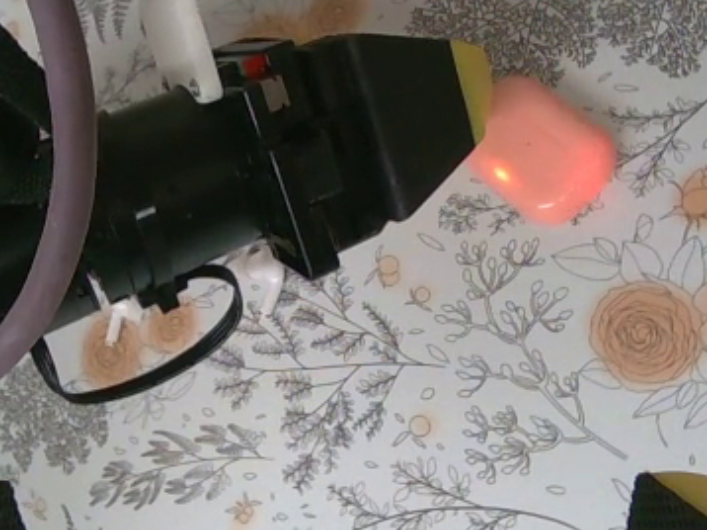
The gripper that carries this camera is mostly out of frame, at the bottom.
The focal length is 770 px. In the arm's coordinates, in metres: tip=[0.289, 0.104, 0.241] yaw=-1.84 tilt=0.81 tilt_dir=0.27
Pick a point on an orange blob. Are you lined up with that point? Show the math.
Orange blob: at (546, 159)
Where the gripper would land if lowered straight down: (612, 434)
Offset right in the image ≈ -0.011 m
Offset up in the image ≈ 0.103 m
Image right, in the arm's axes = (cos(yaw), sin(yaw)) = (cos(-1.84), sin(-1.84)) = (-0.266, -0.964)
Image up, in the arm's axes = (-sin(yaw), cos(yaw)) = (0.964, -0.266)
Move = offset right · image right + offset up · image up = -0.011 · (-0.266, -0.964) + 0.103 · (0.964, -0.266) = (0.102, -0.017) m
Goal = tip + move = (0.289, 0.104) + (0.102, -0.017) = (0.391, 0.087) m
Length of the move = √(0.102² + (-0.017)²) = 0.103 m
Lined up (within 0.02 m)? 0.103 ≥ 0.02, so no
